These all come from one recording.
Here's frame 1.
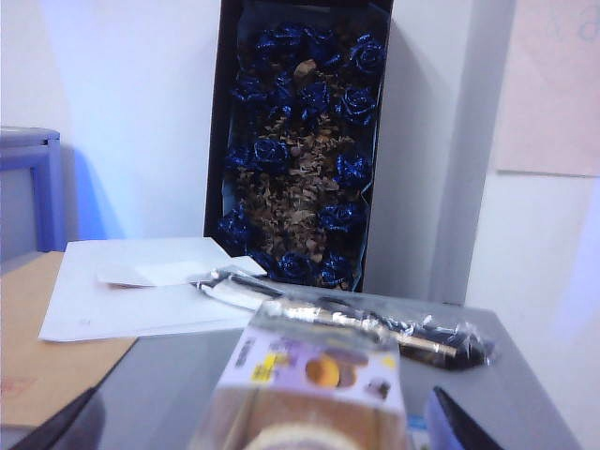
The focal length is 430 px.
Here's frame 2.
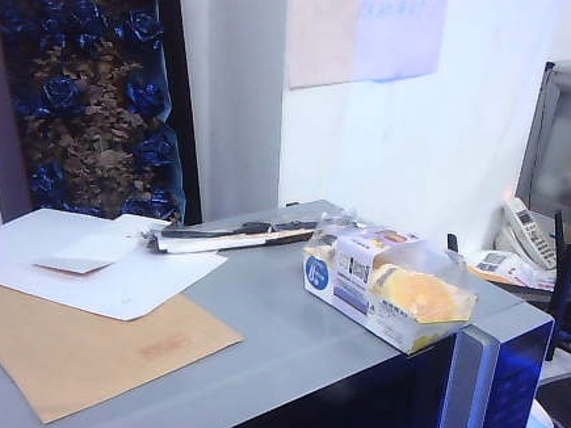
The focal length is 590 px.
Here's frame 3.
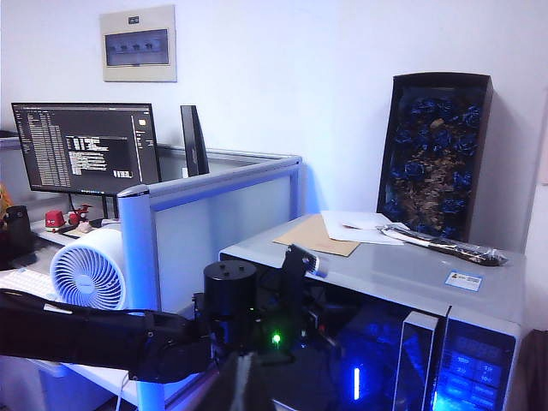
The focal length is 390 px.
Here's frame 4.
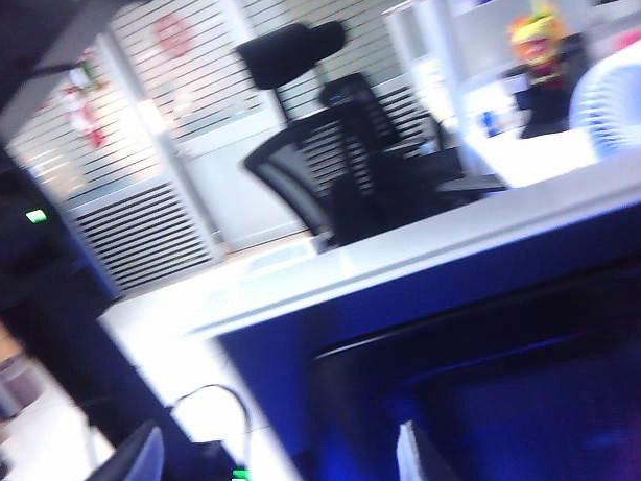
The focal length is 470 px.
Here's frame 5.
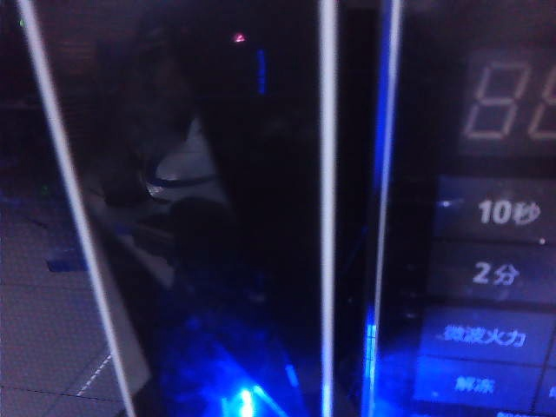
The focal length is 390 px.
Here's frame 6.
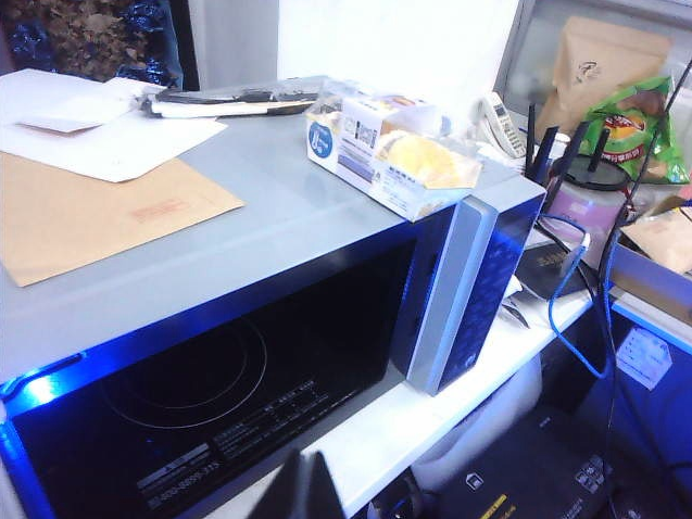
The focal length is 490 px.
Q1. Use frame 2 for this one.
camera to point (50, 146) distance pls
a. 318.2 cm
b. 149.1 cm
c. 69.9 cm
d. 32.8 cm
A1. c.

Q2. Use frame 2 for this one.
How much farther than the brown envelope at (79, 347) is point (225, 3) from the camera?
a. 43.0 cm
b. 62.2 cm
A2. a.

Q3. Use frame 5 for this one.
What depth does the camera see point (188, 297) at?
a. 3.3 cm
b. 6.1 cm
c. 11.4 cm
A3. b.

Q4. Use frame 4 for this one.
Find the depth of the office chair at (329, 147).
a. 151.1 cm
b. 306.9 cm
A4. a.

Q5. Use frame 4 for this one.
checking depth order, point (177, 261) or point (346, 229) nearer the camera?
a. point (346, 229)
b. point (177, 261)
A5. a.

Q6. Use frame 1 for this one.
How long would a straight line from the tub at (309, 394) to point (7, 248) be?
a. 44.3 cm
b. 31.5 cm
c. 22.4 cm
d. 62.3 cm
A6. d.

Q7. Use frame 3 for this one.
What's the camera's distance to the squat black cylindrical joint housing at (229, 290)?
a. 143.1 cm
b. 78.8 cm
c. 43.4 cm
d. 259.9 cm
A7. c.

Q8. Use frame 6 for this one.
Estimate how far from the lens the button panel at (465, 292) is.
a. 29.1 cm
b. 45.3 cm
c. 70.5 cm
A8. b.

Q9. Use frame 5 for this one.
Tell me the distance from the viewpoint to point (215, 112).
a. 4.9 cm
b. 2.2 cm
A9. a.

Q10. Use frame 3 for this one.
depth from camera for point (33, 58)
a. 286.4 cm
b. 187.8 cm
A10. b.

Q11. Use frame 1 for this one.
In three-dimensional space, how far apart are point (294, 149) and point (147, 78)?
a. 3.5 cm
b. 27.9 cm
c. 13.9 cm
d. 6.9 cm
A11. b.

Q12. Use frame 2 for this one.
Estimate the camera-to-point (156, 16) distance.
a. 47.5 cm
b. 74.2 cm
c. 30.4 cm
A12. b.

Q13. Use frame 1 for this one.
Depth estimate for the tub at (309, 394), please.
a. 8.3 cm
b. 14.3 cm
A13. b.

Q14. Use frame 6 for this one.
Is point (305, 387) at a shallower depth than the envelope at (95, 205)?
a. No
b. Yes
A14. a.

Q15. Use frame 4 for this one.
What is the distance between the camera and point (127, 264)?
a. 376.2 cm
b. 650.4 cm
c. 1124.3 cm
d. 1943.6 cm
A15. a.

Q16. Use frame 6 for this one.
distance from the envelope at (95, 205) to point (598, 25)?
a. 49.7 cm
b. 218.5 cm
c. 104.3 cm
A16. c.

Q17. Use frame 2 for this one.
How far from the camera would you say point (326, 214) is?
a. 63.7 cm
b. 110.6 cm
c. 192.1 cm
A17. a.

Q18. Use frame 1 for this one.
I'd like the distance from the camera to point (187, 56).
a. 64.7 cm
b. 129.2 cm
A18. a.

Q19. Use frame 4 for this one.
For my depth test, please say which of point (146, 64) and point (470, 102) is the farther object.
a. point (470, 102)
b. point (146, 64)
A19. b.

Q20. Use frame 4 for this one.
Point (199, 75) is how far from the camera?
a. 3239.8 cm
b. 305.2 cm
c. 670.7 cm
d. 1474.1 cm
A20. b.

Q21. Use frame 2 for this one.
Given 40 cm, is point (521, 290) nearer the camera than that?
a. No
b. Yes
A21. a.

